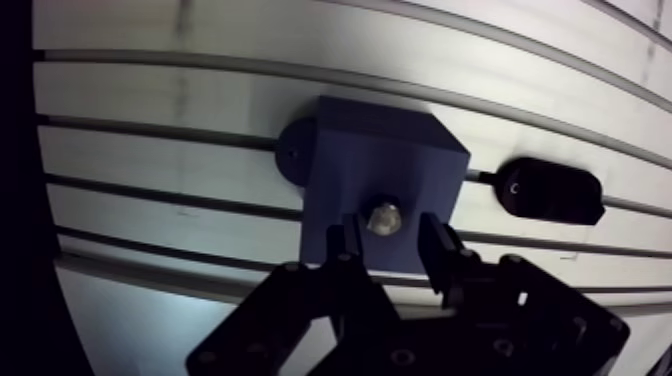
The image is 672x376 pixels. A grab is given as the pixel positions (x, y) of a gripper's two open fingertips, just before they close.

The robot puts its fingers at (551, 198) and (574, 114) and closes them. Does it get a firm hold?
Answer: No

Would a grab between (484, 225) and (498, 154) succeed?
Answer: No

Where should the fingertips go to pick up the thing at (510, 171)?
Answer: [[546, 228], [567, 150]]

